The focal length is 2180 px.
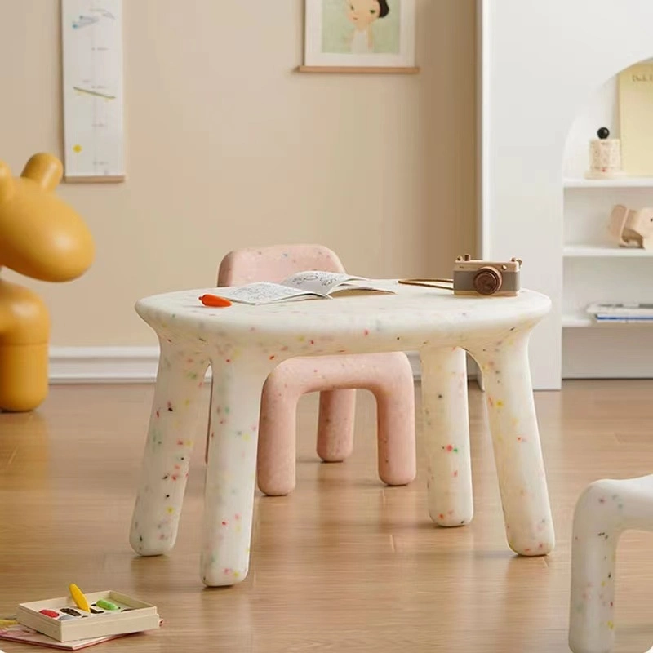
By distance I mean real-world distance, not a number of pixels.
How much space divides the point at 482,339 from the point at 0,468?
5.64 ft

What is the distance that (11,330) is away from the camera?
601 centimetres

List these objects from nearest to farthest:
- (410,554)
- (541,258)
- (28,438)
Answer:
(410,554) → (28,438) → (541,258)

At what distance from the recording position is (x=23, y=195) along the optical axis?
5909 mm

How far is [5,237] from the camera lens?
19.1 feet

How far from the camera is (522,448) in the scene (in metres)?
3.66

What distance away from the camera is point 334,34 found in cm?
689

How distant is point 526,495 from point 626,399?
272 cm

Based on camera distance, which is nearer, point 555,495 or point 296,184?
point 555,495

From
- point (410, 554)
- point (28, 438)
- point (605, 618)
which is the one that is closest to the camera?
point (605, 618)

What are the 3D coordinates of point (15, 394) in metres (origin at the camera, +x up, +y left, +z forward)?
(-0.19, 0.87, 6.06)

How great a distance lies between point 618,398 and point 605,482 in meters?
3.62

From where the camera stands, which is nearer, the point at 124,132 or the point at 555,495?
the point at 555,495

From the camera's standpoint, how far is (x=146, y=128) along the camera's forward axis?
6.99 metres

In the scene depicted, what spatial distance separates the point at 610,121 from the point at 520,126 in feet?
1.36

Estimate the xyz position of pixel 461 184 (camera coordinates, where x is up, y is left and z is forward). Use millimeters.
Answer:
(457, -436, 7032)

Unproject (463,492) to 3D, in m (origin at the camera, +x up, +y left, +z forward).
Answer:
(-0.31, -0.25, 4.04)

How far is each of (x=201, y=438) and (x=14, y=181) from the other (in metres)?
0.98

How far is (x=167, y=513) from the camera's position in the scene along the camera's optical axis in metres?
3.76

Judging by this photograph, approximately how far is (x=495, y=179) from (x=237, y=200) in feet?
2.95

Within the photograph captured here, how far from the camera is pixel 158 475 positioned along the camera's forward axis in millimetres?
3732

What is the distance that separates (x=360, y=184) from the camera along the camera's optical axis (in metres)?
7.06

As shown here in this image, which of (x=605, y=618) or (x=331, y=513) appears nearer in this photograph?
(x=605, y=618)
